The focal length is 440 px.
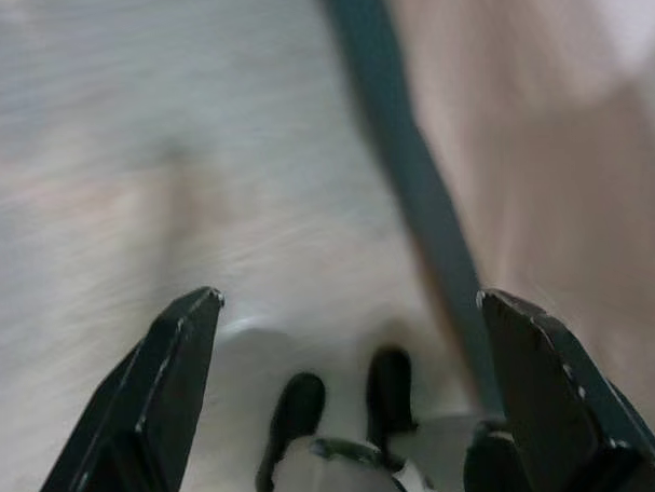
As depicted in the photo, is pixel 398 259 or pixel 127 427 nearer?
pixel 127 427

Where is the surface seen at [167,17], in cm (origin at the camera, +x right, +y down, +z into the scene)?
(-28.6, -40.9, 77.7)

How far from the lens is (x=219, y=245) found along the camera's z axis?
60.1 centimetres

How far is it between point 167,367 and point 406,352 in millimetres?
579

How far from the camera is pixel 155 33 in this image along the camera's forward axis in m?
0.77

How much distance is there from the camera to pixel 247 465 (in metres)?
0.57

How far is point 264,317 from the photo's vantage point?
59.2 centimetres

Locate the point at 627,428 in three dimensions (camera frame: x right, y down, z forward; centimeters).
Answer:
(4.6, 2.8, 6.7)

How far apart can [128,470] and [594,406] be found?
74 millimetres

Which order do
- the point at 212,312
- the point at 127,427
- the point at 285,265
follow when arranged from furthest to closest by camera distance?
the point at 285,265
the point at 212,312
the point at 127,427

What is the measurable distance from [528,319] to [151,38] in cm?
85.8

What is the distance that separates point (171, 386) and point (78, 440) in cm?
1.7

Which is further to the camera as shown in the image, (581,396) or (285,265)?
(285,265)

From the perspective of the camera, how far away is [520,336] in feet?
0.30

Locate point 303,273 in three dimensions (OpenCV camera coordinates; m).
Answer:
(-0.033, 0.037, 0.605)

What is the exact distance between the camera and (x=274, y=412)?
23.02 inches

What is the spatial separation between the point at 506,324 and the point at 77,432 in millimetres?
85

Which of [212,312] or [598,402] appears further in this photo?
[212,312]

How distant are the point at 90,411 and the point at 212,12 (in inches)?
33.13

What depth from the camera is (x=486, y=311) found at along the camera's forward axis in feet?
0.37

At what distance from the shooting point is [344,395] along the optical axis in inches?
23.34

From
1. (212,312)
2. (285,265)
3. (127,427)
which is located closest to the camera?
(127,427)

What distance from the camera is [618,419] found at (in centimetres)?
6.9
